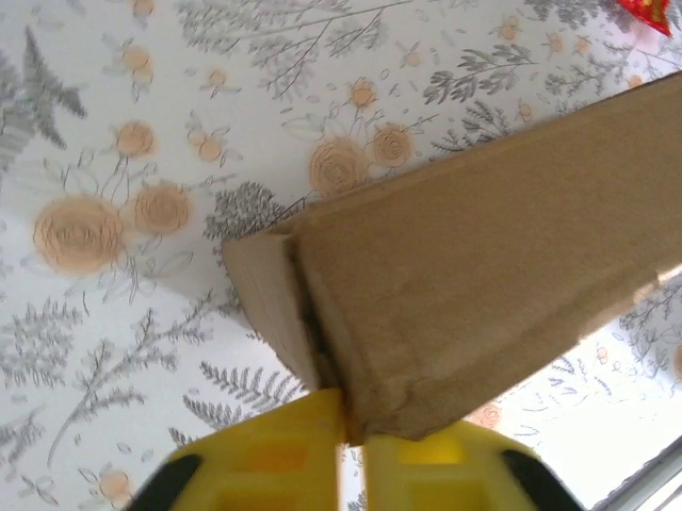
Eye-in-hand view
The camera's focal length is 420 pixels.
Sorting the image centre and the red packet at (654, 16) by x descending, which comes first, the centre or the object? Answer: the object
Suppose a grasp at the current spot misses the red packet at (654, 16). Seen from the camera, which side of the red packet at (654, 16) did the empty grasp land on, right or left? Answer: left
